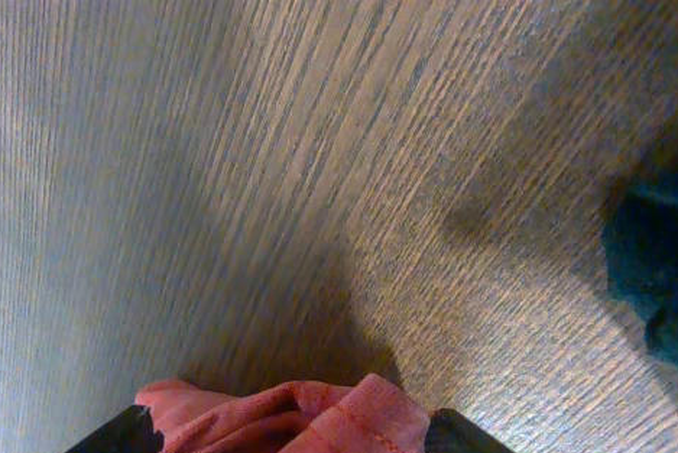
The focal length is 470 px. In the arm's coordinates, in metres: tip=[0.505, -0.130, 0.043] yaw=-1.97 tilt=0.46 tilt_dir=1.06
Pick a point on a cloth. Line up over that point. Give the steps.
Cloth: at (301, 450)
Going straight down, the gripper lands at: (298, 417)
Gap right in the picture ~ 0.003 m
Gap up in the picture ~ -0.004 m
Picture right, in the arm's axes = (cos(yaw), sin(yaw)) = (cos(-1.97), sin(-1.97)) = (-0.389, -0.921)
Picture up, in the arm's axes = (-sin(yaw), cos(yaw)) = (0.921, -0.389)
Move = gap right * picture right + gap up * picture up = 0.003 * (-0.389, -0.921) + (-0.004) * (0.921, -0.389) = (-0.005, -0.001) m
New position = tip + move = (0.505, -0.130) + (-0.005, -0.001) = (0.500, -0.131) m
Length of the move = sqrt((-0.005)**2 + (-0.001)**2) = 0.005 m
Already lined up (within 0.02 m)? 0.005 < 0.02, so yes
